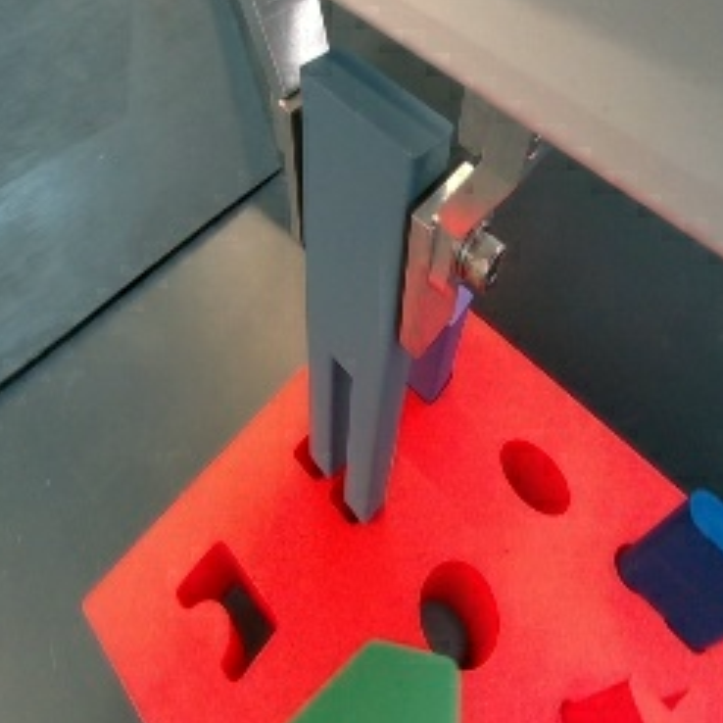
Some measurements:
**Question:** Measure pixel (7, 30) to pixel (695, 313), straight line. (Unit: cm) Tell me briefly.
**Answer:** Pixel (7, 30) and pixel (695, 313) sit about 44.7 centimeters from each other.

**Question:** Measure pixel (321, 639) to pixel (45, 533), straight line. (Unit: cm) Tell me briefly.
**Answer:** Pixel (321, 639) and pixel (45, 533) sit about 17.6 centimeters from each other.

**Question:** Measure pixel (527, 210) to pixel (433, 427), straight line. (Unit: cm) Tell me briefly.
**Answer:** Pixel (527, 210) and pixel (433, 427) sit about 12.7 centimeters from each other.

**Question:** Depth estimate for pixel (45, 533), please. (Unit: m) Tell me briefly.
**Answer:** The distance between the lens and pixel (45, 533) is 0.256 meters.

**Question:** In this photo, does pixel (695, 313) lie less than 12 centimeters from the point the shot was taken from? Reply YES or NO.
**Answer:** NO

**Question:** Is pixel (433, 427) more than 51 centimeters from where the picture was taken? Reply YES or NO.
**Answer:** NO

